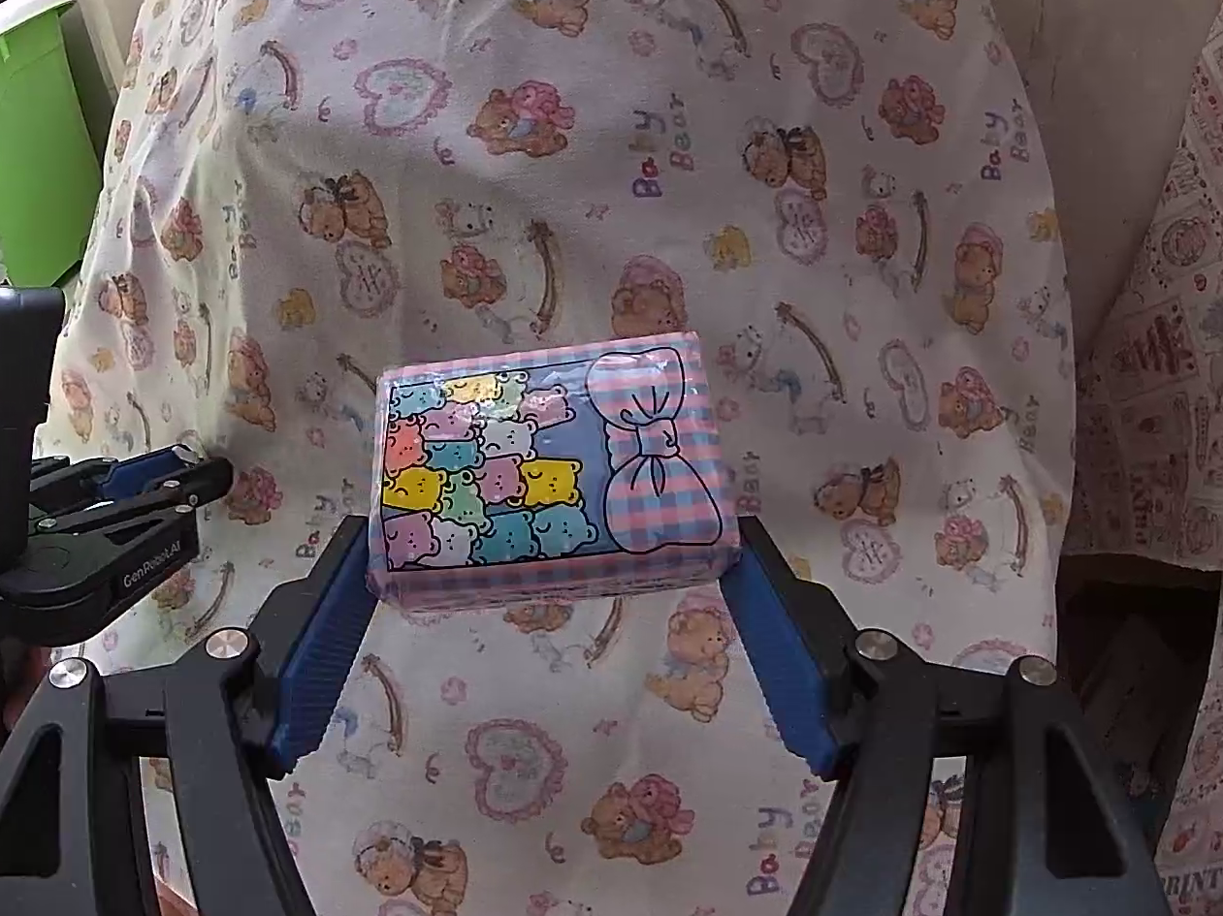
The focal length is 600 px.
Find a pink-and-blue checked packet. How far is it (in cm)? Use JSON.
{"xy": [533, 475], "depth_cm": 11.1}
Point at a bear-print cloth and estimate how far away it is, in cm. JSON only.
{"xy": [561, 28], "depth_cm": 18.3}
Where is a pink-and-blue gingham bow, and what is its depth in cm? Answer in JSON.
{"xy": [658, 496], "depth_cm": 10.7}
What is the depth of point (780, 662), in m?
0.077
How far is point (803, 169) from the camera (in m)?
0.201
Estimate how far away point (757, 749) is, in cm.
15.2
